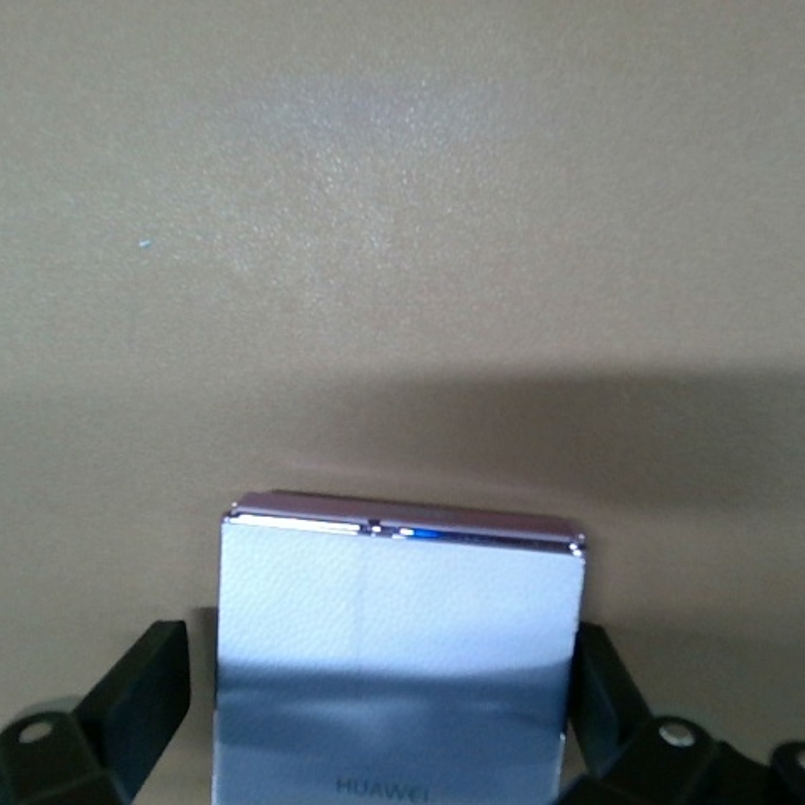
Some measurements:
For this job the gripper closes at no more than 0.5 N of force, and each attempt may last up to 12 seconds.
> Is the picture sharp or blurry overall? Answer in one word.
Blurry
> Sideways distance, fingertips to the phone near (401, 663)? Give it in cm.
Looks like 0.5 centimetres right.
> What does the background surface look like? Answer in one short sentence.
It is a plain tan or beige surface with a slight sheen.
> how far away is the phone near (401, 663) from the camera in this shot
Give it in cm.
12.8 centimetres or so.
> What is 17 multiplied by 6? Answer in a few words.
It is 102
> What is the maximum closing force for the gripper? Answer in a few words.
0.5 N
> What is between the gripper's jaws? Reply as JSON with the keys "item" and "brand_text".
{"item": "flat pale blue object with a shiny purplish edge", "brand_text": "HUAWEI"}
